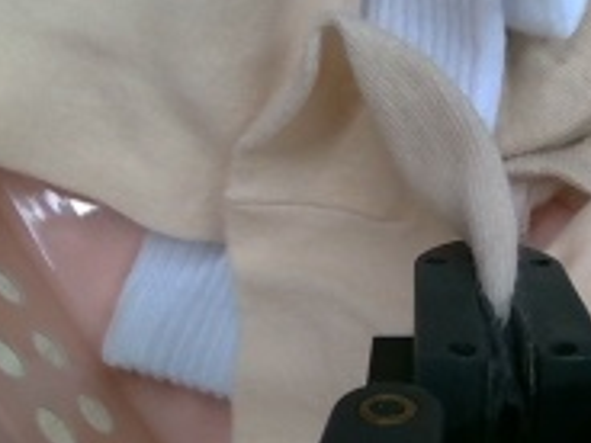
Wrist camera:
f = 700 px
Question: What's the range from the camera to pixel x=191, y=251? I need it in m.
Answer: Close to 0.153 m.

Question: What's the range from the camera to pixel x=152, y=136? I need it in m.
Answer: Close to 0.141 m.

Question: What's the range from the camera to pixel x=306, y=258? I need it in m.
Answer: Close to 0.127 m.

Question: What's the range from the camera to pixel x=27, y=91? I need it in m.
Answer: Close to 0.144 m.

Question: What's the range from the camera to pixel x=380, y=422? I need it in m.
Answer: Close to 0.070 m.

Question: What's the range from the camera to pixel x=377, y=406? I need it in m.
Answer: Close to 0.073 m.

